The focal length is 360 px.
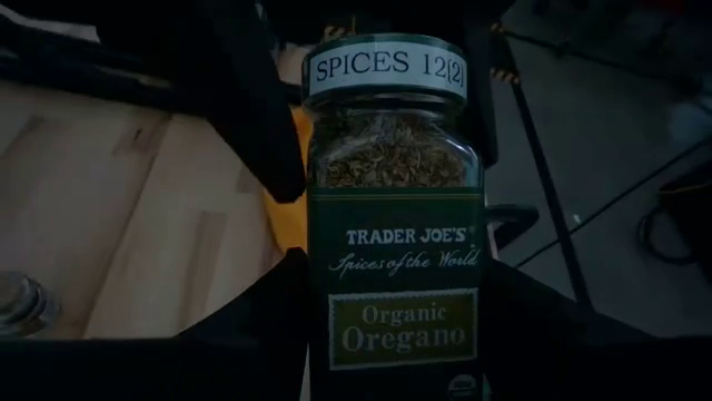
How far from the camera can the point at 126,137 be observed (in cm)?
41.8

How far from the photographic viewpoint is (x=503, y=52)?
2391mm

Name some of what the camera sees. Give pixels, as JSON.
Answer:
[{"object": "glass oregano jar", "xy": [395, 224]}]

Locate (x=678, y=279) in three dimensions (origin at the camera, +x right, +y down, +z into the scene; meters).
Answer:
(1.528, 0.365, 1.717)

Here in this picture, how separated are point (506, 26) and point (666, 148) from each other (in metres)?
1.32

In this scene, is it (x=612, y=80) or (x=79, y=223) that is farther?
(x=612, y=80)

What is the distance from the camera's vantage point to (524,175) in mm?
1823

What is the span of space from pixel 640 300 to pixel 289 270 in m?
2.01

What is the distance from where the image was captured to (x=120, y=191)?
384 millimetres

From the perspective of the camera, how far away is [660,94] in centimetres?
265.3

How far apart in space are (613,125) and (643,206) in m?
0.62

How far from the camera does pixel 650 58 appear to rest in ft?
9.41

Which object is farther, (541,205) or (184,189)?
(541,205)

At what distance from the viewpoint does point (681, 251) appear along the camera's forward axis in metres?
1.79

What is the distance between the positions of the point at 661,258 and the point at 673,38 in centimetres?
221.0

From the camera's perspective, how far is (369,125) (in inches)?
3.40

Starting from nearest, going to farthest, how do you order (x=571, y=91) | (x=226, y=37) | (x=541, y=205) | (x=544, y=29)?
(x=226, y=37), (x=541, y=205), (x=571, y=91), (x=544, y=29)

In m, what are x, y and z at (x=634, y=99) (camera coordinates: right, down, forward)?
(1.936, -0.721, 2.516)
